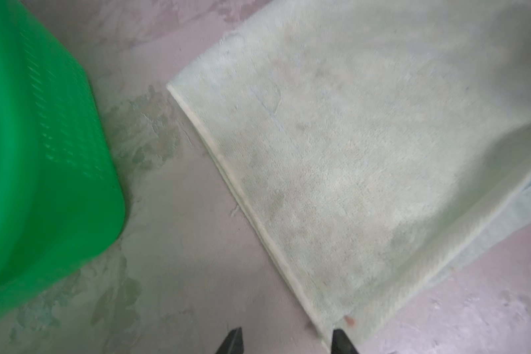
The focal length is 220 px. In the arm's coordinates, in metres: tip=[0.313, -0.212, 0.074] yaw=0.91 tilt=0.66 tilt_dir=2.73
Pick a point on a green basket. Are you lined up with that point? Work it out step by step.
Green basket: pixel (34, 155)
Spot straight below the gripper: (302, 286)
Error right in the image: about -0.115 m
Error up in the image: about 0.069 m
Image right, in the arm's axes = (cos(yaw), sin(yaw)) = (cos(0.91), sin(0.91)) = (0.614, 0.790)
Image up, in the arm's axes = (-sin(yaw), cos(yaw)) = (-0.790, 0.614)
Move = error right * image right + error up * image up = -0.115 * (0.614, 0.790) + 0.069 * (-0.790, 0.614) = (-0.125, -0.048) m
Goal = tip + move = (0.313, -0.212) + (-0.125, -0.048) = (0.188, -0.260) m
Distance to move = sqrt((-0.125)^2 + (-0.048)^2) = 0.134 m
Lined up (within 0.02 m)? 0.134 >= 0.02, so no
